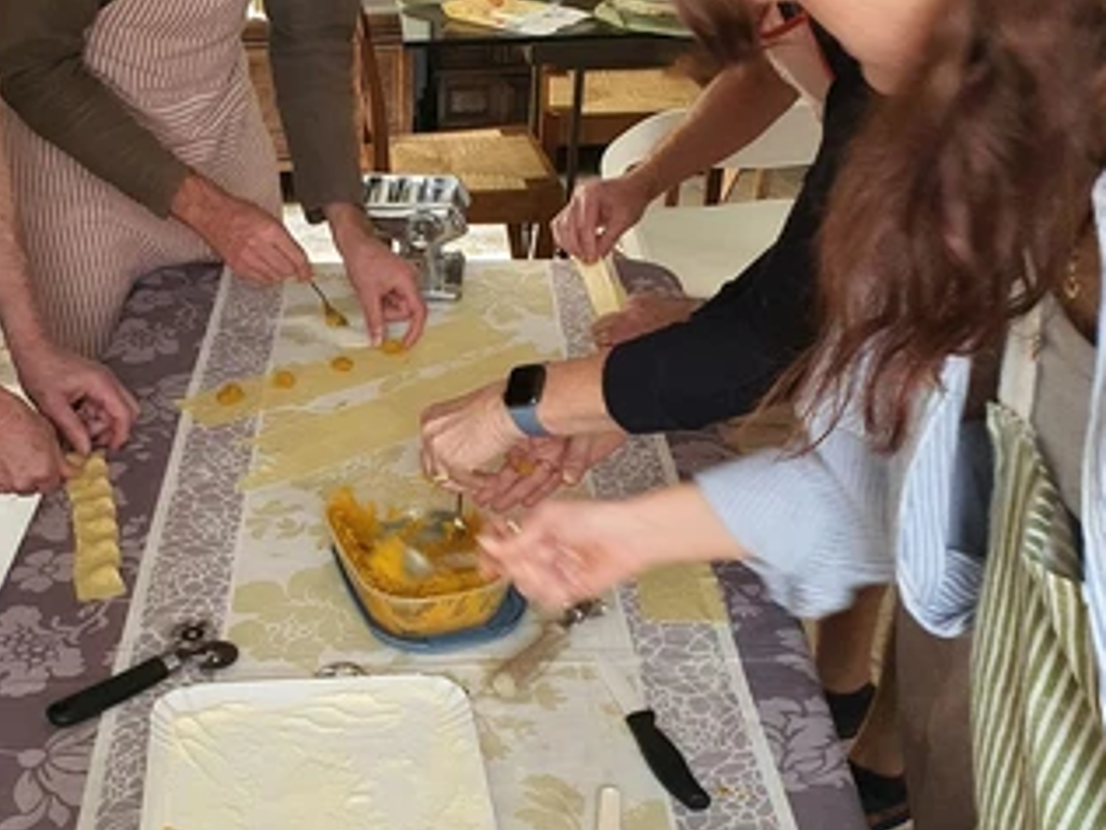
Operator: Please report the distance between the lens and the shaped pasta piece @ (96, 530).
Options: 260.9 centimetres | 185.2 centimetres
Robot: 185.2 centimetres
